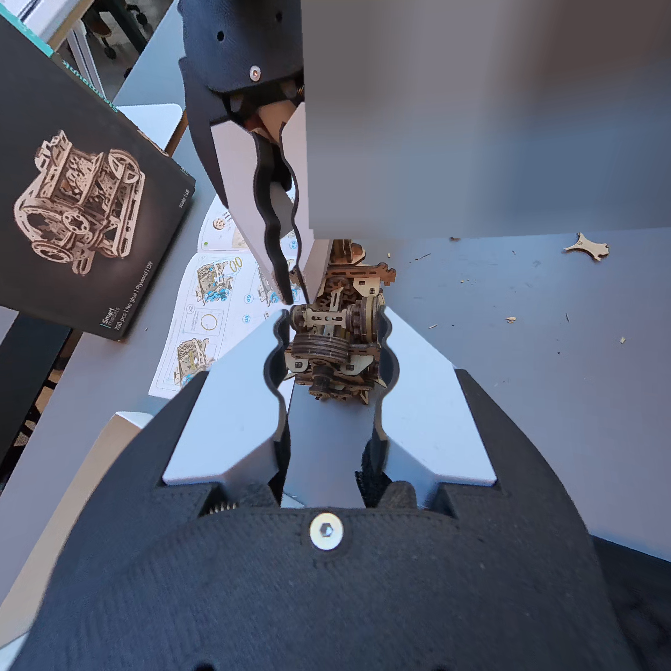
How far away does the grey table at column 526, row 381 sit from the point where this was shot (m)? Approximately 0.199 metres.
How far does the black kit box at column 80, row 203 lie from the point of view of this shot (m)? Approximately 0.242 metres.
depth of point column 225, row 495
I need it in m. Approximately 0.065 metres.
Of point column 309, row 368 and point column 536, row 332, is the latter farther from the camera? Yes.
